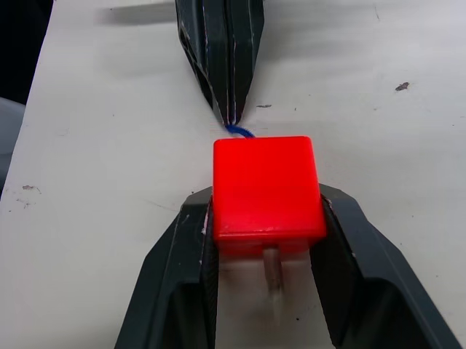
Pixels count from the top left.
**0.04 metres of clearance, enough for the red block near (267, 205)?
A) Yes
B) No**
A

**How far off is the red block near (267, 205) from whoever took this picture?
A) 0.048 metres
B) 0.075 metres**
B

